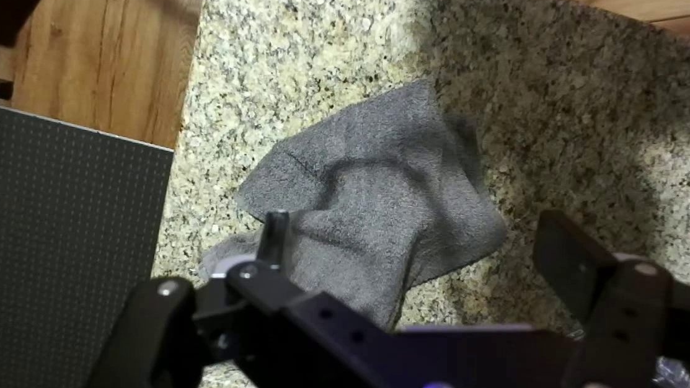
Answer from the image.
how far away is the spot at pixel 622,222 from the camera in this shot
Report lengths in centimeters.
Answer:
about 56.4 cm
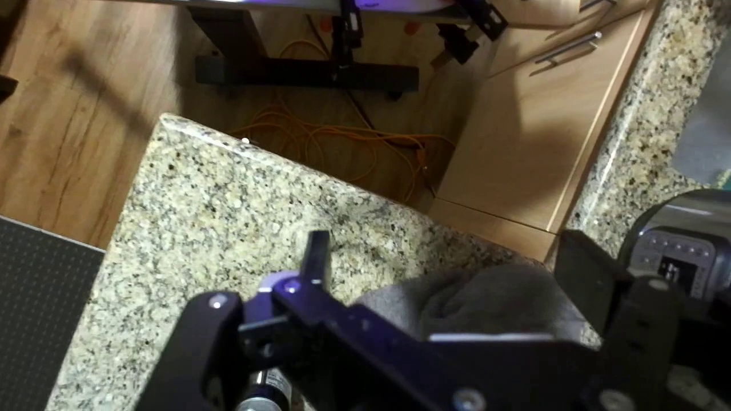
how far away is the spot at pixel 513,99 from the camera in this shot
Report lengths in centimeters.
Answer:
about 107.9 cm
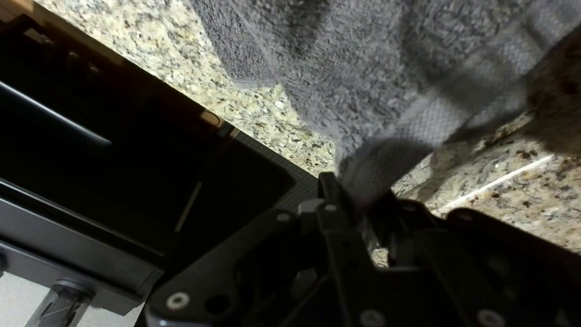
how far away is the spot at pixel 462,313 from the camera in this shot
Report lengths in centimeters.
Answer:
about 7.3 cm
